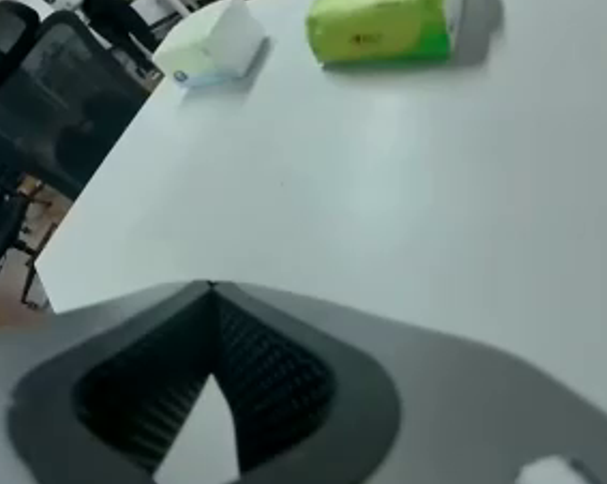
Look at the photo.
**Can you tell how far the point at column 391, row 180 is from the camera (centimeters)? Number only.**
22.8

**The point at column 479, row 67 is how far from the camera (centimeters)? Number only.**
22.2

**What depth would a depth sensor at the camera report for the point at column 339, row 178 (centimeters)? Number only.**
24.8

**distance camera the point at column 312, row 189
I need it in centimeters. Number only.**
25.7

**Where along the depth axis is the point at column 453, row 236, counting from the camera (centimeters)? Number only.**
19.7

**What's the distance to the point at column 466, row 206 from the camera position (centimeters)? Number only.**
19.8

